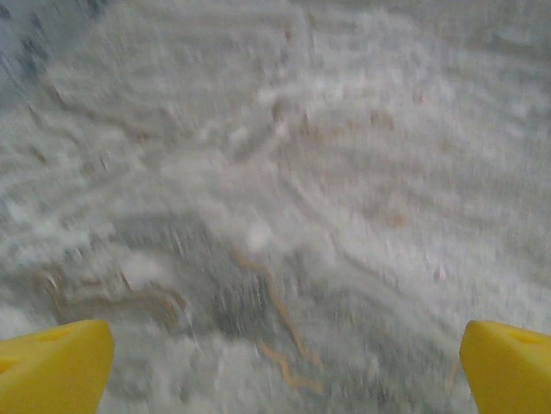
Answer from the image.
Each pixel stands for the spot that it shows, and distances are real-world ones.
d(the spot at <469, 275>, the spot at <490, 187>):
5.6 centimetres.
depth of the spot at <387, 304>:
14.3 centimetres.
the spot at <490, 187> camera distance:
17.8 centimetres.
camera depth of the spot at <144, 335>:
13.8 centimetres.
